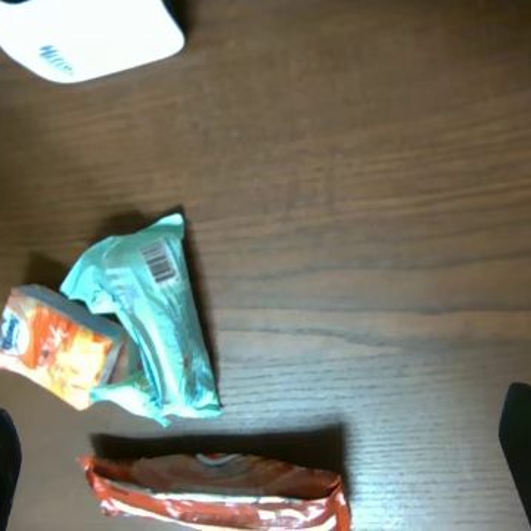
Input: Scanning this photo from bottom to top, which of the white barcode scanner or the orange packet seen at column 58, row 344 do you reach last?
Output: the white barcode scanner
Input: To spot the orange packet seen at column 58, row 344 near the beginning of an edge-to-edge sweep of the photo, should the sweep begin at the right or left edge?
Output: left
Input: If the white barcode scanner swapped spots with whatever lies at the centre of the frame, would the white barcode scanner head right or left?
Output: right
